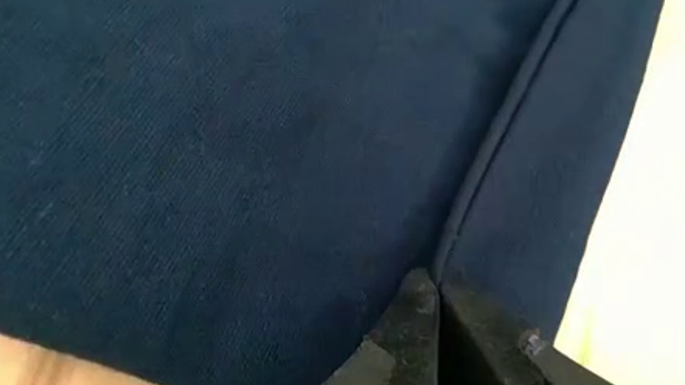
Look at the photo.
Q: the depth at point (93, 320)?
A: about 3.6 inches
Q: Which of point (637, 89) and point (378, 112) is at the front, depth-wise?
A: point (378, 112)
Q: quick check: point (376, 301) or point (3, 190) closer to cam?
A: point (3, 190)
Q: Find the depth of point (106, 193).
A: about 3.7 inches
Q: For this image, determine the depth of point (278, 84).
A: about 4.3 inches
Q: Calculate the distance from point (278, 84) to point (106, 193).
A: about 1.6 inches
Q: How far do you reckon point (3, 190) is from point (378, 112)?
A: about 2.9 inches
